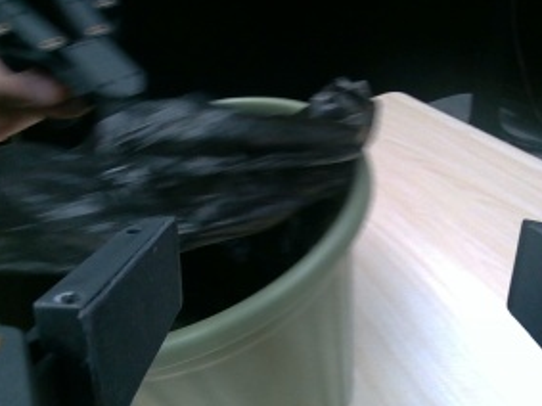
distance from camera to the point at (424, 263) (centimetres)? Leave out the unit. 40.5
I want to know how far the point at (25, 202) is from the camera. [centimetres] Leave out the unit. 17.1
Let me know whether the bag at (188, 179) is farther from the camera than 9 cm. yes
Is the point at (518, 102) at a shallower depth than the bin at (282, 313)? no
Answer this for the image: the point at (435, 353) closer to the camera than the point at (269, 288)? no
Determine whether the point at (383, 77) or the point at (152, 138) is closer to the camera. point at (152, 138)
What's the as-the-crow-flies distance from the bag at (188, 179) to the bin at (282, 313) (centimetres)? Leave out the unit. 6.6
